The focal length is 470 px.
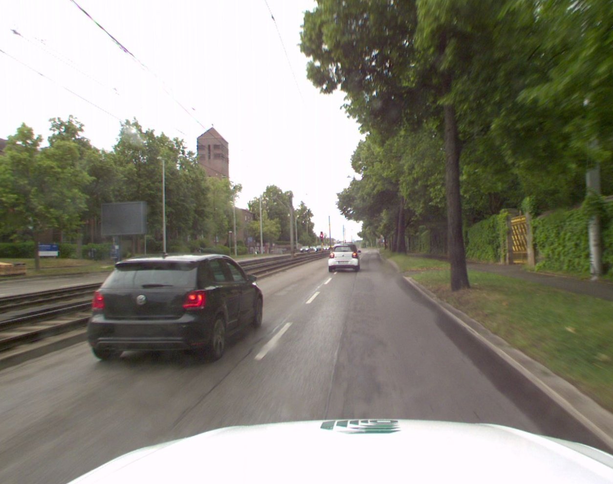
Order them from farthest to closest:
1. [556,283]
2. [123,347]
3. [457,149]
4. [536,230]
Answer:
[536,230] → [556,283] → [457,149] → [123,347]

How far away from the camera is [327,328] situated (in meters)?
8.54

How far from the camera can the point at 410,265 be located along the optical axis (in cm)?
2602

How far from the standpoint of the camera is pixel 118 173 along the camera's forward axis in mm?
43025

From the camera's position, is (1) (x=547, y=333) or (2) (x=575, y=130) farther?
(2) (x=575, y=130)

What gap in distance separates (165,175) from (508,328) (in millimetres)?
51521

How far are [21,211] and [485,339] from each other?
3335cm

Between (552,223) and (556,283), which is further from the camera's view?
(552,223)

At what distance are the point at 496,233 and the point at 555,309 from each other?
58.5ft

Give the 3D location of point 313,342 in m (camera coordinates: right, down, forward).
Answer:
(0.15, 1.55, 7.46)

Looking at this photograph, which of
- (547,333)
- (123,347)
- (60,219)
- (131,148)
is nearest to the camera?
(123,347)

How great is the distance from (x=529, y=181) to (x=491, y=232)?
7862mm

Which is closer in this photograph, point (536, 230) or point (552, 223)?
point (552, 223)

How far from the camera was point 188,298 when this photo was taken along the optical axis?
5.63 meters

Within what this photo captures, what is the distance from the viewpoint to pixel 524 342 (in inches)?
234

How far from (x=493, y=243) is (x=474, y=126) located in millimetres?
15598

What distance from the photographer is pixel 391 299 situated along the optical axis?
12.5m

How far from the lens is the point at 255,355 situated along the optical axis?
663 centimetres

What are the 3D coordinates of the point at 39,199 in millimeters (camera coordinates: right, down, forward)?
(-17230, -2750, 33041)

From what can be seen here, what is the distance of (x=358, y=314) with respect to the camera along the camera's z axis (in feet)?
32.8

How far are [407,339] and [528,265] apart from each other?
50.2ft

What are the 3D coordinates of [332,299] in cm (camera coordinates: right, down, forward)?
(77, 156, 1295)

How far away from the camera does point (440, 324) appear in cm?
848
